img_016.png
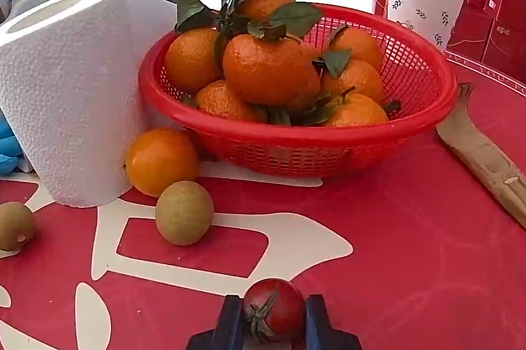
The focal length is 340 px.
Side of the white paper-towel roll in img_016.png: left.
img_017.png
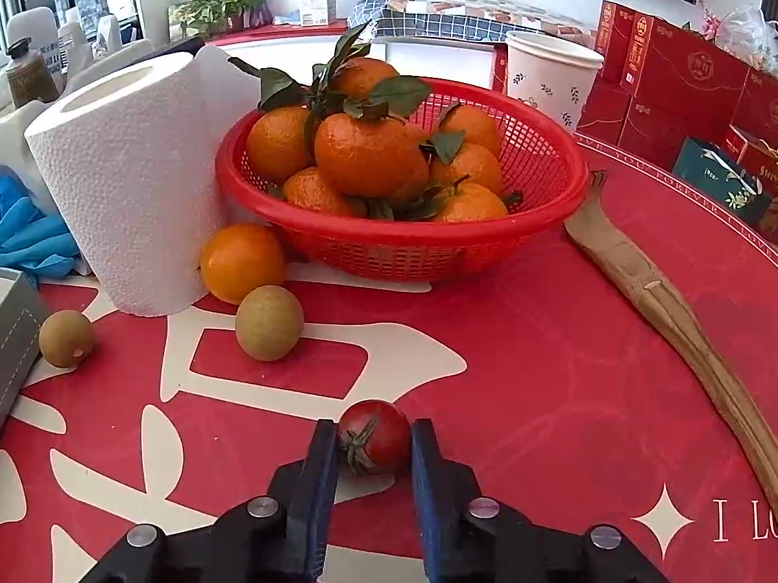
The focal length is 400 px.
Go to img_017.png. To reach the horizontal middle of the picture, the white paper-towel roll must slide right.
